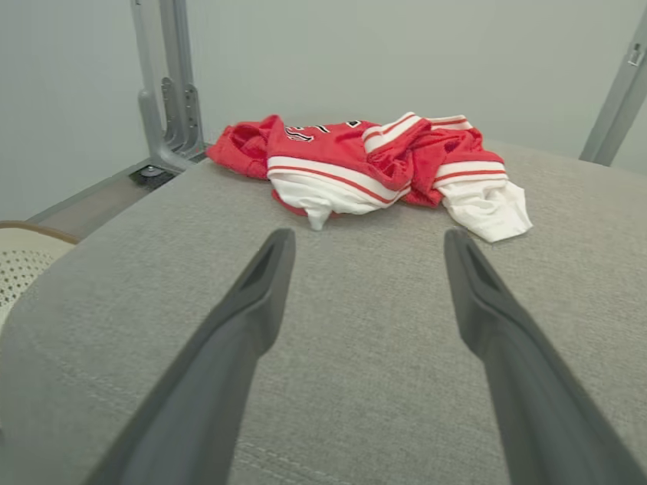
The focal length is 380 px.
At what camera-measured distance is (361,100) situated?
0.863 meters

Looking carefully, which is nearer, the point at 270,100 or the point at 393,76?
the point at 393,76

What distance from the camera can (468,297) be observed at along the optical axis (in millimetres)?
84

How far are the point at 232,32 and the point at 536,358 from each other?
100.9 cm

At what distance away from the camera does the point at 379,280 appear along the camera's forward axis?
0.870ft

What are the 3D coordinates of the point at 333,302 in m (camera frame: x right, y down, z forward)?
(0.007, 0.039, 0.252)

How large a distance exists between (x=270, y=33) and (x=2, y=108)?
0.536 m

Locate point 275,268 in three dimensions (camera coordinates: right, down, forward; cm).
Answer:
(-1.1, 0.6, 9.1)

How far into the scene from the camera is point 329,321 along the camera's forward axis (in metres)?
0.241

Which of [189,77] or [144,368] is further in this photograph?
[189,77]

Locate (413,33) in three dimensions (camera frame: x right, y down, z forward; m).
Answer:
(0.188, -0.439, 0.741)

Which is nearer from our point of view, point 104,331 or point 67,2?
point 104,331

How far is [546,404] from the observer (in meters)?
0.059

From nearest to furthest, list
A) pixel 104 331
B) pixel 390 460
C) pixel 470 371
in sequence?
pixel 390 460 < pixel 470 371 < pixel 104 331

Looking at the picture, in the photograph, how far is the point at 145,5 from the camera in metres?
0.811

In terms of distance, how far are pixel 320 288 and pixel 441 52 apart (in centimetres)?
69.1

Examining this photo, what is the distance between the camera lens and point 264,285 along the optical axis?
0.281 feet

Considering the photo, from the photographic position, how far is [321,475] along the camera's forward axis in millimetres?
193

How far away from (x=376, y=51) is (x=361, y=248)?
66.1cm

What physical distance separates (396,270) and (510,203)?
0.137 metres

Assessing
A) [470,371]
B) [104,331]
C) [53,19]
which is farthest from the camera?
[53,19]

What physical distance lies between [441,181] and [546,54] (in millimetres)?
580

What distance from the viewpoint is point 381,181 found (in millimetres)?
287
